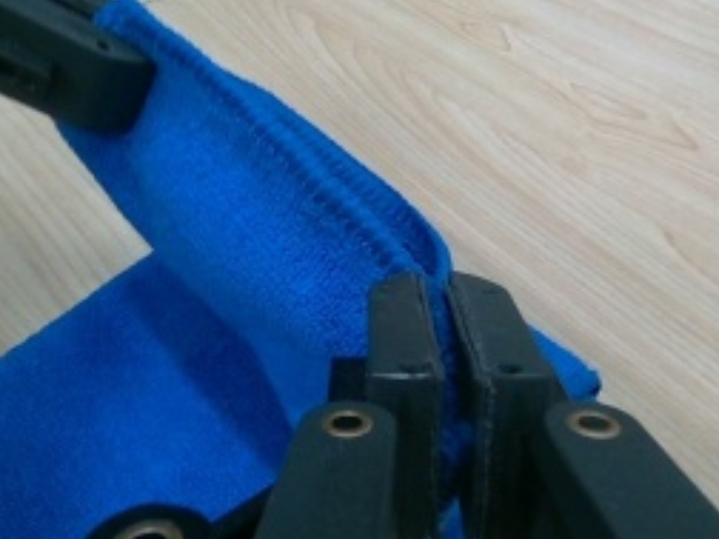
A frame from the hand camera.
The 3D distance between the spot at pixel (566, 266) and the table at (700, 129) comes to 99 millimeters.
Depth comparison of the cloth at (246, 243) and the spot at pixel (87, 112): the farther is the spot at pixel (87, 112).
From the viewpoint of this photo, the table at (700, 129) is 258 millimeters away.
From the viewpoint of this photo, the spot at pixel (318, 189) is 104 millimeters away.
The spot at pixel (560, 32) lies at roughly 305 millimeters from the camera.
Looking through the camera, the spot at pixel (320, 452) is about 64 millimeters away.
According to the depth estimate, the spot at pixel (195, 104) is 127 millimeters from the camera.
